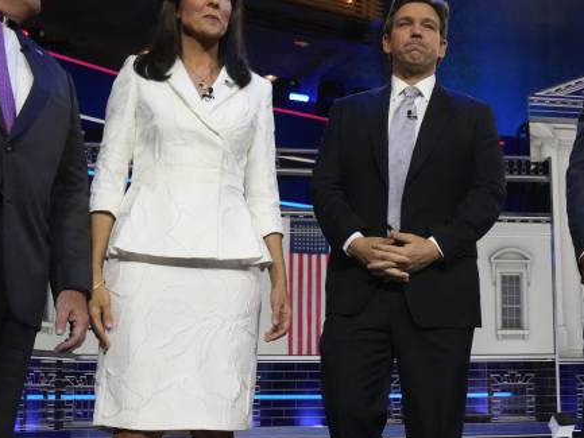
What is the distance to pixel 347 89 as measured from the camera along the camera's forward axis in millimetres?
15102

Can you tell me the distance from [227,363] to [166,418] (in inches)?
8.1

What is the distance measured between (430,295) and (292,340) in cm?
405

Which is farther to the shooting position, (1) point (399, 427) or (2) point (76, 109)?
(1) point (399, 427)

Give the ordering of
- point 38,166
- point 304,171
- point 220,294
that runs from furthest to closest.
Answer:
point 304,171
point 220,294
point 38,166

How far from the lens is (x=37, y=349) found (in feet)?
16.3

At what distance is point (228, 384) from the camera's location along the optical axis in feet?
7.75

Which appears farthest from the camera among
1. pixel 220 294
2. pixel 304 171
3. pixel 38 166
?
pixel 304 171

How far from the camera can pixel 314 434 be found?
6.43 meters

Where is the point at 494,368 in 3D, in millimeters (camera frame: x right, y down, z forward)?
(1538, 1136, 7037)

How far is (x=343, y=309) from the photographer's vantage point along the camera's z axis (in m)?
2.61

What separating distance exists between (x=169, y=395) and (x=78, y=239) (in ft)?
1.56

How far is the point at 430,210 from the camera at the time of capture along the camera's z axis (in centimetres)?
262

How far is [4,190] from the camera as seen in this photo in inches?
71.3

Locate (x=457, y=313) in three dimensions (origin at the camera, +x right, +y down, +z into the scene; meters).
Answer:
(0.46, 0.26, 2.54)

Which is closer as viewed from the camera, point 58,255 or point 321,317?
point 58,255

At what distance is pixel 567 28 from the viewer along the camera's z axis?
14.8 metres

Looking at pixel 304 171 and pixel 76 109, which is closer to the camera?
pixel 76 109

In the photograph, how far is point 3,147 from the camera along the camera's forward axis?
1.81m

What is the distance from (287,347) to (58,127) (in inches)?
184

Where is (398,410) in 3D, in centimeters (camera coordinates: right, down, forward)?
(81, 145, 704)

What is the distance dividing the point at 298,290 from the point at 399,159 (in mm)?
3986

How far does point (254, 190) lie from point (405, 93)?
58cm
